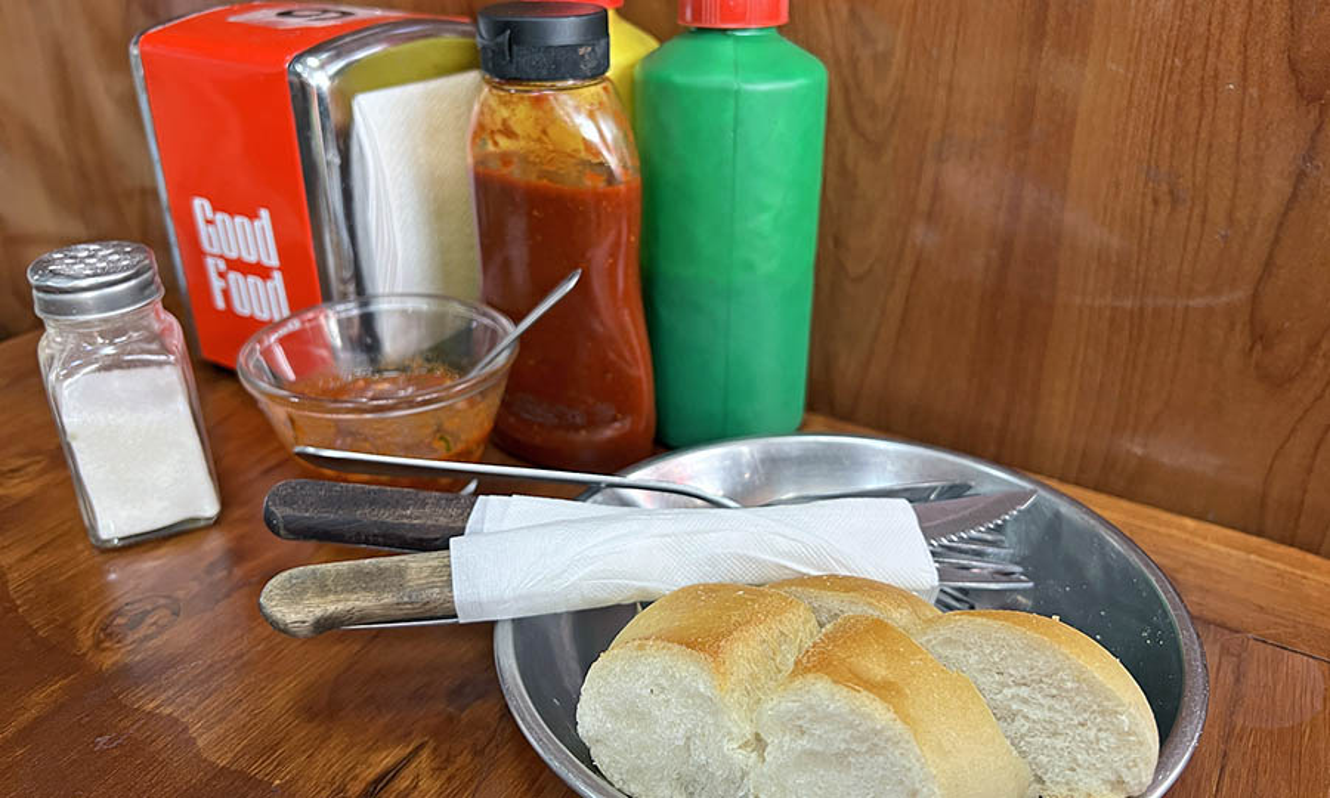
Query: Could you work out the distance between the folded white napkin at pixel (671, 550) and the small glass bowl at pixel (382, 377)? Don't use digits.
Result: sixteen centimetres
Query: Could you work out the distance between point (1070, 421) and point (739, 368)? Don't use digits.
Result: twelve centimetres
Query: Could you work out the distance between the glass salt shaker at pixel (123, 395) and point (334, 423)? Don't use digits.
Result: six centimetres
